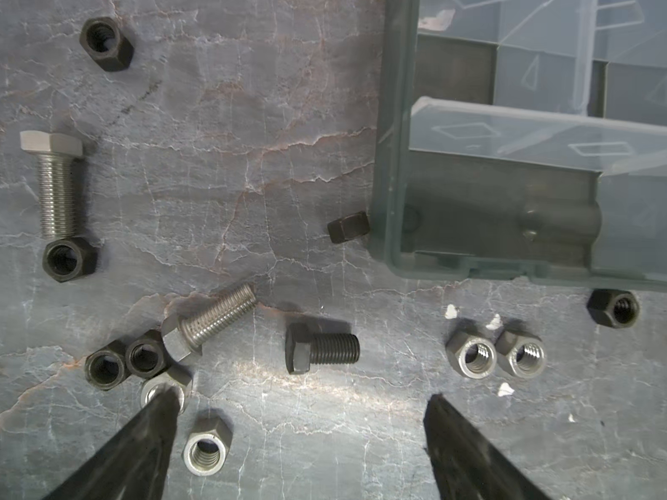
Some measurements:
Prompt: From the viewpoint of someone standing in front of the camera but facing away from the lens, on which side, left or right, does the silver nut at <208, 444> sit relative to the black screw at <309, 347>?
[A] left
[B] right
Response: A

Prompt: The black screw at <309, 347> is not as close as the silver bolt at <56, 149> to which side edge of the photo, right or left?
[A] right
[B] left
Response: B

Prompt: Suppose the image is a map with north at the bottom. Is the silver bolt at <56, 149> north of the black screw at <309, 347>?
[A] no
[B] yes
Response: A

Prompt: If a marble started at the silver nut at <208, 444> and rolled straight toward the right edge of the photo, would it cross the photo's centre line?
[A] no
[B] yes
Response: B

